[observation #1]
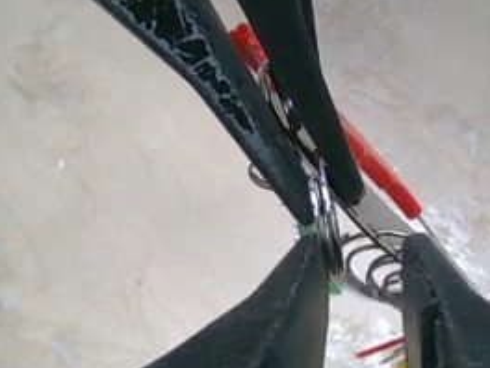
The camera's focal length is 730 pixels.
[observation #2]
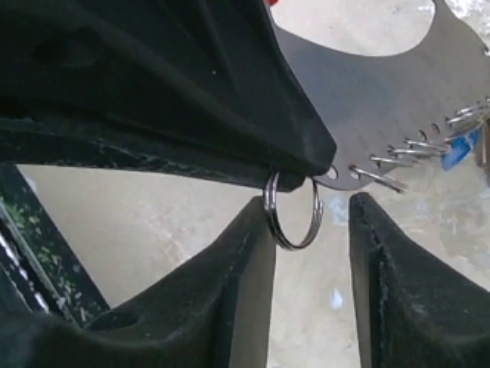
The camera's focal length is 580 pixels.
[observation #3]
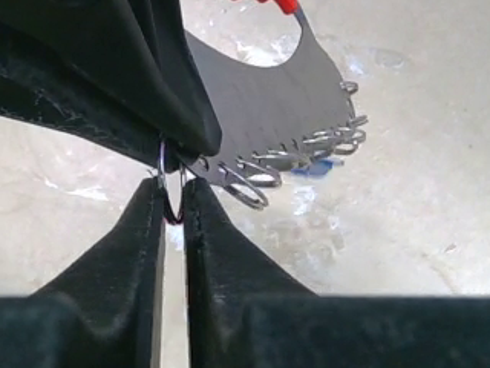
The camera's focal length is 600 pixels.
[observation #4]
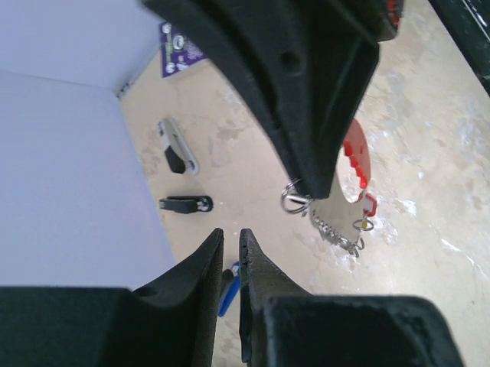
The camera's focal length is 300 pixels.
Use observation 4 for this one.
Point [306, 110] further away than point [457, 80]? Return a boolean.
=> False
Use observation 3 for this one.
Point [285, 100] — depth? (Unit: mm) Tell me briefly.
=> 210 millimetres.
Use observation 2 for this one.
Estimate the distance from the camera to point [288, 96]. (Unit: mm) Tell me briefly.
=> Close to 130 millimetres.
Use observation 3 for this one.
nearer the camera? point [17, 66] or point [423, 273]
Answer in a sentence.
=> Point [17, 66] is the nearer one.
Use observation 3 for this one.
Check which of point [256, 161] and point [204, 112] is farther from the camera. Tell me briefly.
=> Point [256, 161].
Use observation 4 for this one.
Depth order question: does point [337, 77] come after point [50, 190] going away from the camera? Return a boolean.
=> False
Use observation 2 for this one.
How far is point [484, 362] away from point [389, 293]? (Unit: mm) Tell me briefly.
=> approx 49 millimetres
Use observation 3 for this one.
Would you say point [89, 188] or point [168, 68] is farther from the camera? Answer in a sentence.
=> I think point [89, 188].
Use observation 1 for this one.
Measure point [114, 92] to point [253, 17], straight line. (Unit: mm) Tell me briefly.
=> About 454 millimetres apart.
